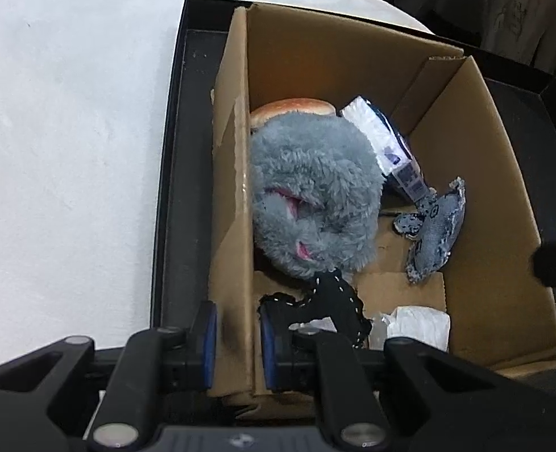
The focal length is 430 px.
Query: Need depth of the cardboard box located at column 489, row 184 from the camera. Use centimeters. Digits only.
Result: 22.6
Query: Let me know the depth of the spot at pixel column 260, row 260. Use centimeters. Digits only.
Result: 23.4
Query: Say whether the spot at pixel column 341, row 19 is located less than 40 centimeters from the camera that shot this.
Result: yes
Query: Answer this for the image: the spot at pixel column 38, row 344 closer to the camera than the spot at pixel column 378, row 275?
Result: yes
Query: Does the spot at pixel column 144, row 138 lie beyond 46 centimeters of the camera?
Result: no
